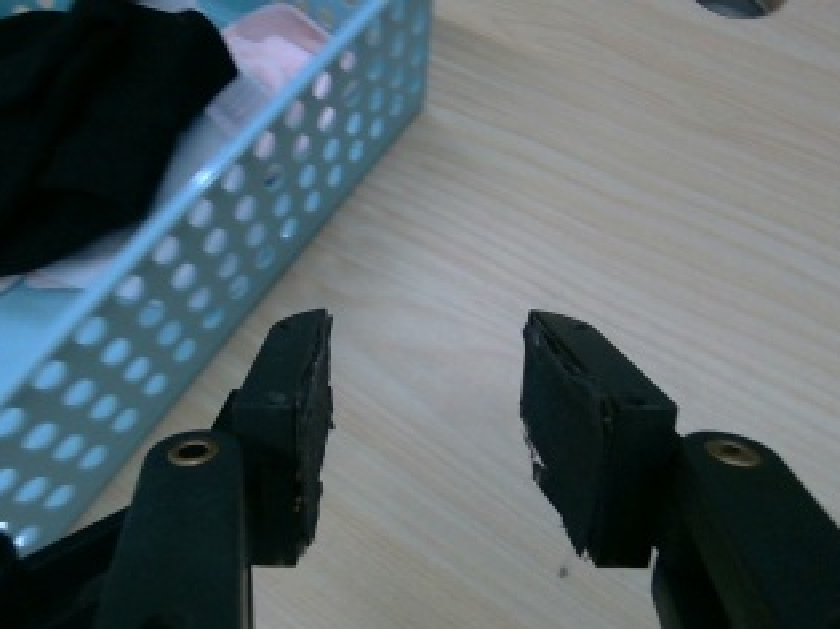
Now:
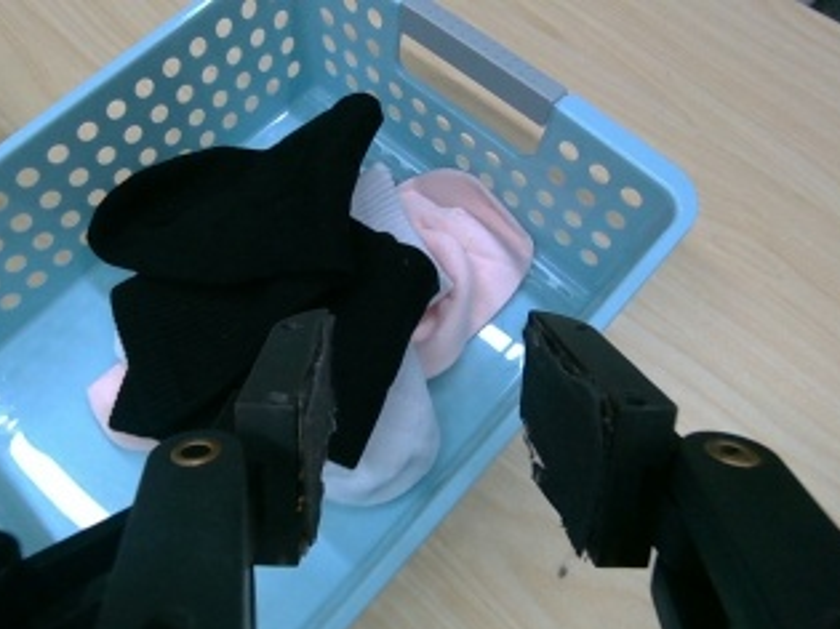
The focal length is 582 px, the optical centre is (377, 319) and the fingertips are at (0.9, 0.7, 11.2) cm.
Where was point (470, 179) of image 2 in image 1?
[287, 9]
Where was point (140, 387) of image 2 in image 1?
out of view
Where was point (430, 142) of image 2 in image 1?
out of view
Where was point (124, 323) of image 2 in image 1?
out of view
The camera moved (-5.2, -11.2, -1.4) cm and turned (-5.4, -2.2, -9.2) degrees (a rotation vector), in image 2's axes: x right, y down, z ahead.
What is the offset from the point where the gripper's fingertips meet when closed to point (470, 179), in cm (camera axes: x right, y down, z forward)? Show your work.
In image 1: (287, 9)
Lens distortion: small
Without the rotation = (287, 9) rotated by (5.4, 2.2, 9.2) degrees = (363, -73)
Disparity in y = -73 - 179 = -252 px
Pixels from centre = -73 - 319 = -392 px
Depth = (focal length × move down - pixels from centre × move ahead) / disparity = (582 × (-11.2) - (-392) × (-1.4)) / (-252) = (-6518.4 - 548.8) / (-252) = -7067.2 / (-252) = 28.0 cm
Right of the camera = (x - centre x) × depth / focal length = (470 - 377) × 28.0 / 582 = 4.5 cm
Down from the camera = (y - centre y) × depth / focal length = (179 - 319) × 28.0 / 582 = -6.7 cm
From the fingertips = (right, down, depth) - fingertips = (4.5, -6.7, 28.0) - (0.9, 0.7, 11.2) = (3.6, -7.4, 16.8) cm
Between the fingers? no
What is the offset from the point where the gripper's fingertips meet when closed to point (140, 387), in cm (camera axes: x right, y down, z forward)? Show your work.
In image 1: out of view, so can't triangulate
Depth ≈ 23.8 cm
Right of the camera = (x - centre x) × depth / focal length = (140 - 377) × 23.8 / 582 = -9.7 cm
Down from the camera = (y - centre y) × depth / focal length = (387 - 319) × 23.8 / 582 = 2.8 cm
From the fingertips = (right, down, depth) - fingertips = (-9.7, 2.8, 23.8) - (0.9, 0.7, 11.2) = (-10.6, 2.1, 12.6) cm
Between the fingers? no
